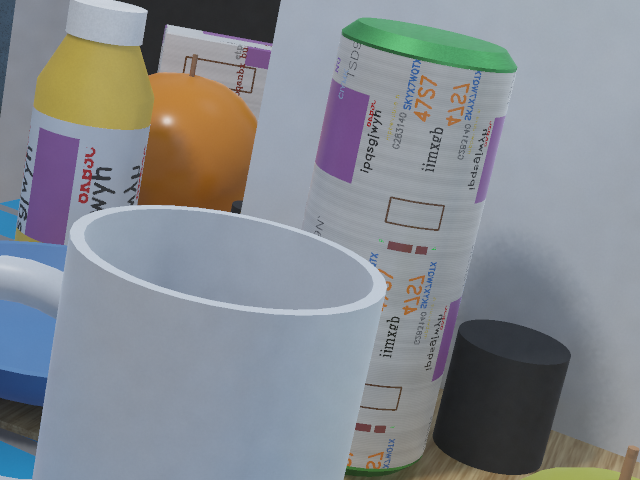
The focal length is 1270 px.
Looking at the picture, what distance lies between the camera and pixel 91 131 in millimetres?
483

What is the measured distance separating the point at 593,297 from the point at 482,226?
0.153 ft

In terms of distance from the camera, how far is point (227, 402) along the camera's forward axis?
251 millimetres

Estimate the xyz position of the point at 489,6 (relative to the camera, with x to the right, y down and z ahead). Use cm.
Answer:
(5.9, -8.1, 44.2)

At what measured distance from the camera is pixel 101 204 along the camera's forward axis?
49.4 cm

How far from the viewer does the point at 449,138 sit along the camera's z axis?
0.357m

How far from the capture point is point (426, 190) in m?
0.360

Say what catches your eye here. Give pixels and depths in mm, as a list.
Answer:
- can (407, 205): 361 mm

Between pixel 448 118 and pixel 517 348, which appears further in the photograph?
pixel 517 348

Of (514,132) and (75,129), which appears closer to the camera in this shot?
(514,132)

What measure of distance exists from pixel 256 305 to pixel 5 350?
136 mm

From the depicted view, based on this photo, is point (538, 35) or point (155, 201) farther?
point (155, 201)

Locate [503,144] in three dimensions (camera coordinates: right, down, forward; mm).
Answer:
(65, -34, 448)

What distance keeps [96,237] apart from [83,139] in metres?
0.204

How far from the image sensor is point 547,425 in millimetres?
414

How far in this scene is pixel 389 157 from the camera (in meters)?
0.358

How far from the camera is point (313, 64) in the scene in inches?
18.74

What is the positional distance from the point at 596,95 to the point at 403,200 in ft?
0.347
